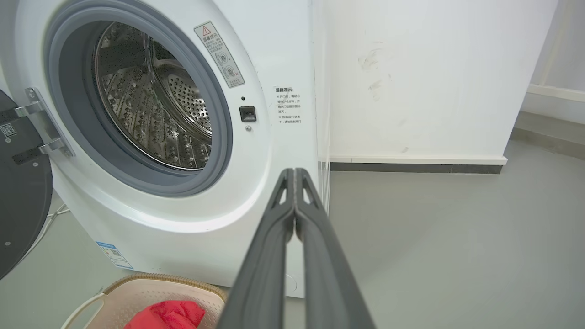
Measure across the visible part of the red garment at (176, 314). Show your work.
Real size ~ 13.7 cm
Opposite edges: (135, 314), (204, 314)
Size in pixels = 204 - 135 = 69 px
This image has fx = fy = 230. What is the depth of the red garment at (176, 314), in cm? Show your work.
Distance = focal length * real size / size in pixels = 230 * 13.7 / 69 = 45.7 cm
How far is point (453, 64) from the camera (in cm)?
74.3
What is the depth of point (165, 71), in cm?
72.6
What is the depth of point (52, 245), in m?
0.786
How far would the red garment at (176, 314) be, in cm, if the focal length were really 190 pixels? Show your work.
Distance = focal length * real size / size in pixels = 190 * 13.7 / 69 = 37.7 cm
